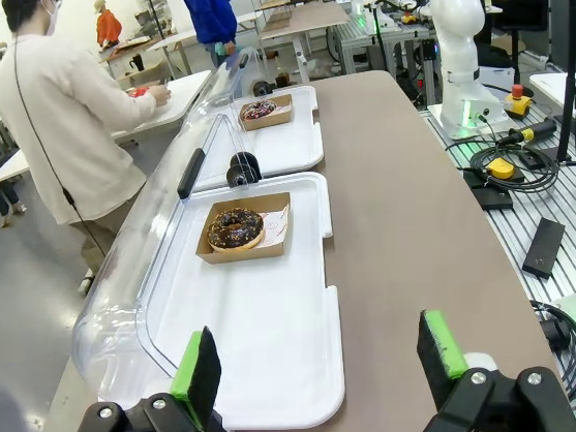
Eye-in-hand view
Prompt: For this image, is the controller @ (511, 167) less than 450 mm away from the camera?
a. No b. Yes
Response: a

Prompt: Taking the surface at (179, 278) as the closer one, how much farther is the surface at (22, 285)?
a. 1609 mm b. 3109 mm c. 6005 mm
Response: a

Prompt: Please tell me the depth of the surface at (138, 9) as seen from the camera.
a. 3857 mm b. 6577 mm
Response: a

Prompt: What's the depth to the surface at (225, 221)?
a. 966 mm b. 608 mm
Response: b

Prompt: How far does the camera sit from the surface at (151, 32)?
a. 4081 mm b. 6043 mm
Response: a

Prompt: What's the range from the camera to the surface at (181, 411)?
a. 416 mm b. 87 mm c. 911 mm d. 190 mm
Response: b

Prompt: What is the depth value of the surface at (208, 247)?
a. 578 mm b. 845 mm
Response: a

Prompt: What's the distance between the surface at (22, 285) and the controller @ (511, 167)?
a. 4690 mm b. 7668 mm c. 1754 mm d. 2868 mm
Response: d

